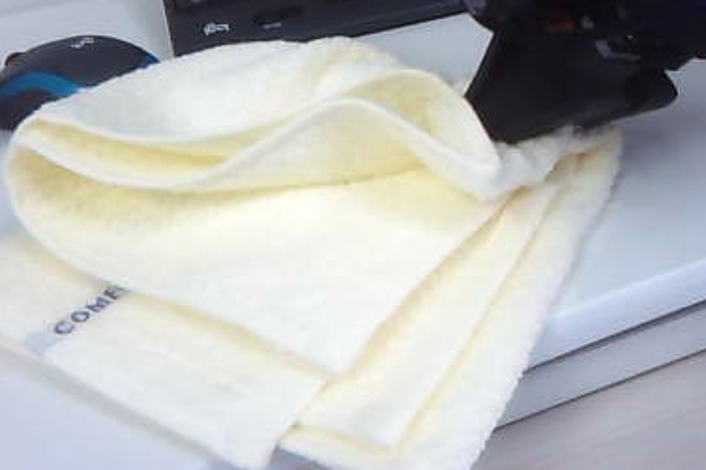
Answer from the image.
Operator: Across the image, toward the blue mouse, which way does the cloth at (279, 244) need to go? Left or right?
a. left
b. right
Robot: a.
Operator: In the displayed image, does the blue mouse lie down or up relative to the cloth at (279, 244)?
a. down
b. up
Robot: b.
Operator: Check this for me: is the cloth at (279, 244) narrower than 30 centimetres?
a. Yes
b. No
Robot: a.
